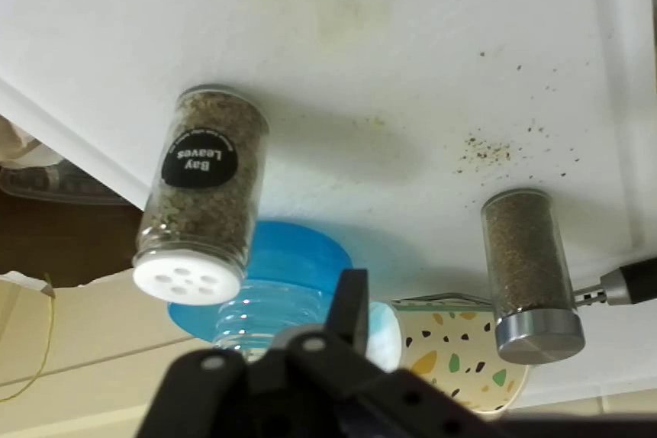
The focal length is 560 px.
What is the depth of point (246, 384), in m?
0.107
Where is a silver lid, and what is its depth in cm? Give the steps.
Location: (537, 333)
Endpoints: (497, 342), (582, 330)
Apparent size = sqrt((582 - 497)^2 + (342 - 330)^2) = 86 px
Actual size: about 4.2 cm
Depth = focal length * actual size / apparent size = 560 * 4.2 / 86 = 27.3 cm
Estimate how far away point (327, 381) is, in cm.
10.2
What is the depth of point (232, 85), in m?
0.248
